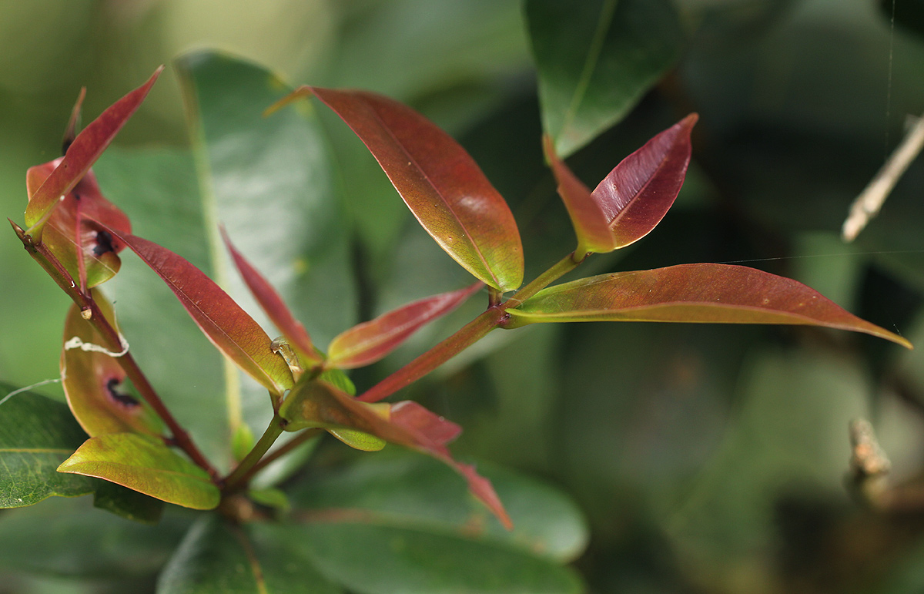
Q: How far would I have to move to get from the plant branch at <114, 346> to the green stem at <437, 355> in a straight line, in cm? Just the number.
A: 5.9
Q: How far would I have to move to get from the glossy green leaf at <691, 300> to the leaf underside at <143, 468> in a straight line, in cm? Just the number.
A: 9.8
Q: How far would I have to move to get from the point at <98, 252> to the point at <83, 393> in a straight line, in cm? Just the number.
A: 3.2
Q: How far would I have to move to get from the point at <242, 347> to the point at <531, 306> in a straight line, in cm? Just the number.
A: 4.7
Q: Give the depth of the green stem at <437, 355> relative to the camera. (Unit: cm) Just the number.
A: 12.4
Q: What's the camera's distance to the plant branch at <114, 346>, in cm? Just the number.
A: 13.3
